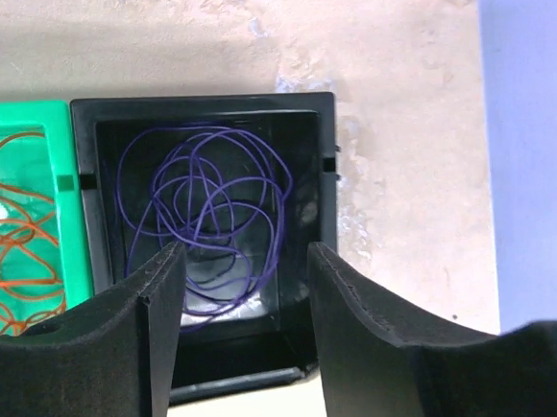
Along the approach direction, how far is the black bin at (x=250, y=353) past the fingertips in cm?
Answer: 1.3 cm
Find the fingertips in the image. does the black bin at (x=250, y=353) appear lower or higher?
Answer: lower
